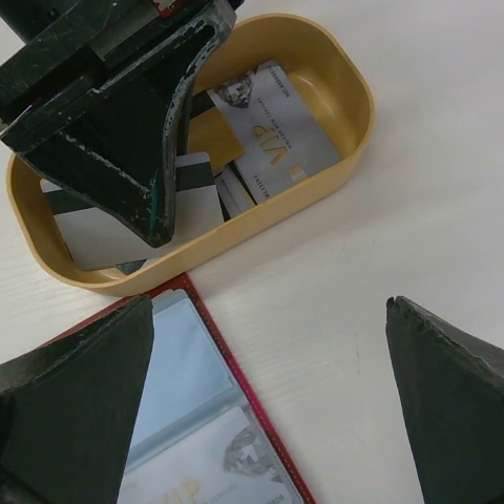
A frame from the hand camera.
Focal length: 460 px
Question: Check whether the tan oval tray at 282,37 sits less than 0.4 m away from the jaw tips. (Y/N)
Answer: Y

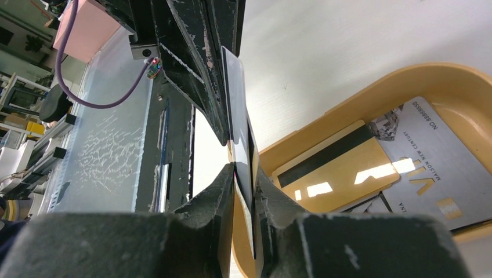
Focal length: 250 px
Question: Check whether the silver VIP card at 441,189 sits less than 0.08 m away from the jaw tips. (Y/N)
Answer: N

